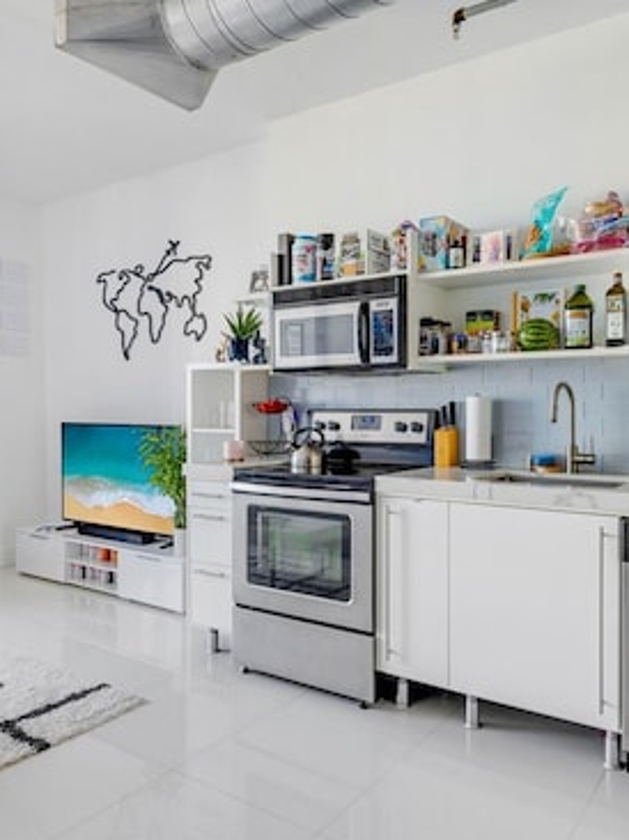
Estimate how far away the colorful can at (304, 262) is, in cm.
347.3
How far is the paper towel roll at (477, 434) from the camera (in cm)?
318.2
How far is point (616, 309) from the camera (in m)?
2.748
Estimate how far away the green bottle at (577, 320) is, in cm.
285.2
